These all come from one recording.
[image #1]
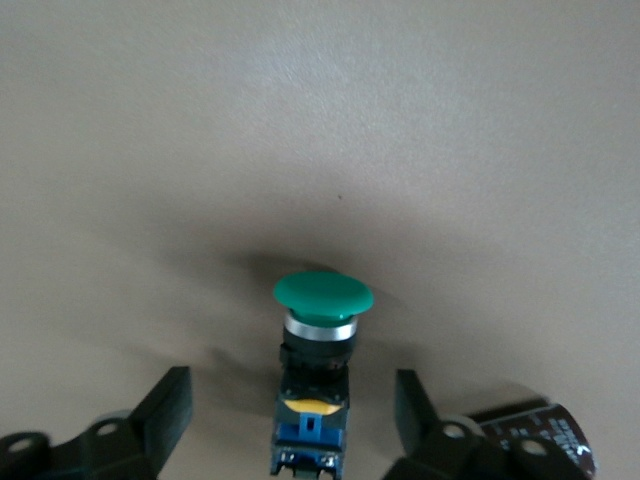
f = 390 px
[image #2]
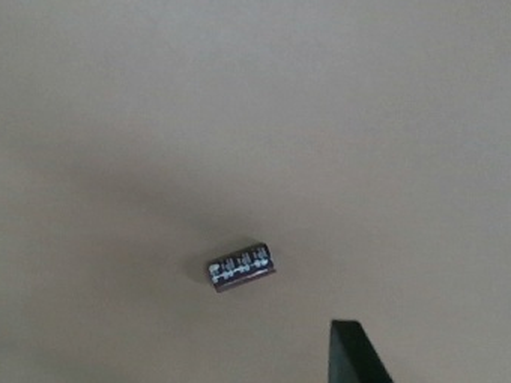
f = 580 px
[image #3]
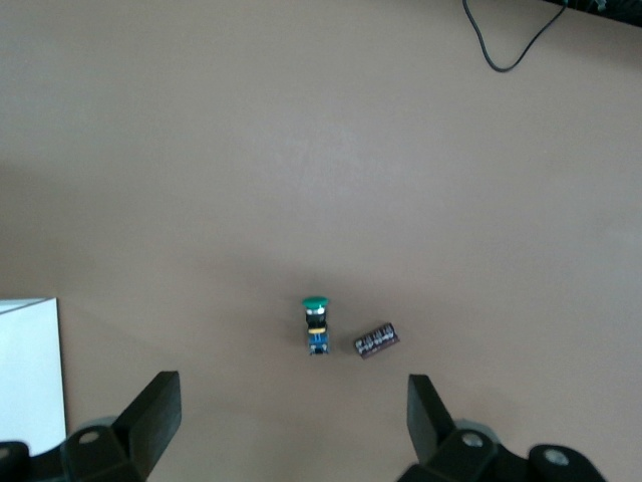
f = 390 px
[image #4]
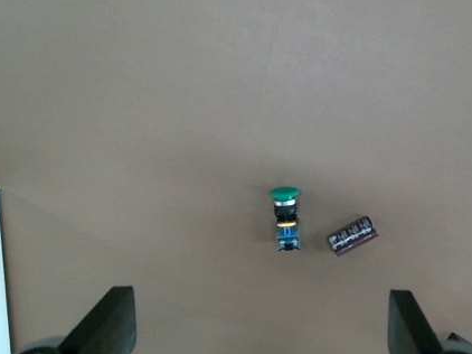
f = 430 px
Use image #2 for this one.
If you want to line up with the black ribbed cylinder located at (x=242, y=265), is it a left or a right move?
right
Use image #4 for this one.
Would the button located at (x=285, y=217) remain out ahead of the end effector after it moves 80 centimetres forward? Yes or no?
No
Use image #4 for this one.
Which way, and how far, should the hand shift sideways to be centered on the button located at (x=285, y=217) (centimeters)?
0.3 to the right
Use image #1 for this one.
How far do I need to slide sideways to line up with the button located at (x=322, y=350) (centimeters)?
1.1 to the right
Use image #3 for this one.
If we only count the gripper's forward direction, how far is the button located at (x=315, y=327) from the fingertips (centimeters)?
37.4
